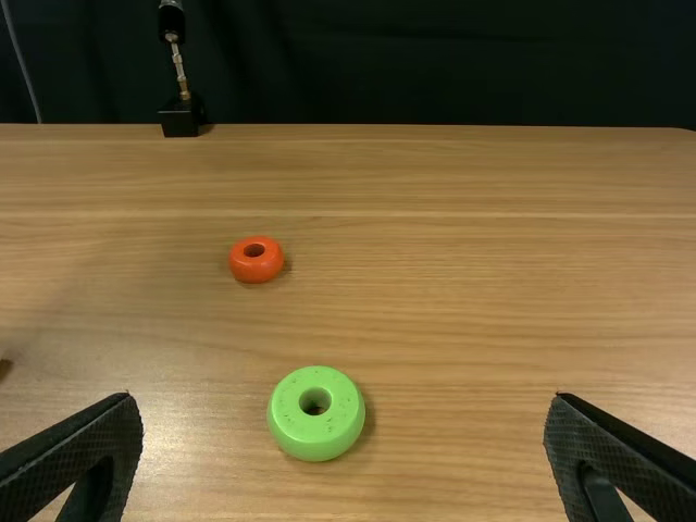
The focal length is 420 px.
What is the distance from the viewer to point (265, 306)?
0.313 meters

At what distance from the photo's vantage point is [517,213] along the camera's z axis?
40.8cm

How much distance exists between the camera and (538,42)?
605 mm

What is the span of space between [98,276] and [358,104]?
488 mm

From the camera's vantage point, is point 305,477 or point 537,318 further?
point 537,318

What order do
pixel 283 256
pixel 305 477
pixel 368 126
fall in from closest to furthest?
pixel 305 477, pixel 283 256, pixel 368 126

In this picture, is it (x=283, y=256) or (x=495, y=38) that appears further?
(x=495, y=38)

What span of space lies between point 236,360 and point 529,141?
46.4 cm

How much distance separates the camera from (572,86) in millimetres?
633

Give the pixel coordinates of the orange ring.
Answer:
[255,271]

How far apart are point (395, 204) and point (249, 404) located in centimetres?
24.8

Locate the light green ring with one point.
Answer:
(315, 438)

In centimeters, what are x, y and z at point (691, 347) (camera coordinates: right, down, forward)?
(23.4, 5.7, 28.0)

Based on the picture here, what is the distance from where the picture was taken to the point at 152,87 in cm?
66.9

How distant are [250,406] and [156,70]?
1.989 feet

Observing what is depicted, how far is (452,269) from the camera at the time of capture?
34.5 centimetres

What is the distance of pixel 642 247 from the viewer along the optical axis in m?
0.366

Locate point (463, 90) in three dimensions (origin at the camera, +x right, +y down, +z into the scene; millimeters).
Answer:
(190, -268, 652)

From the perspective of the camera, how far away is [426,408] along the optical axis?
0.808ft
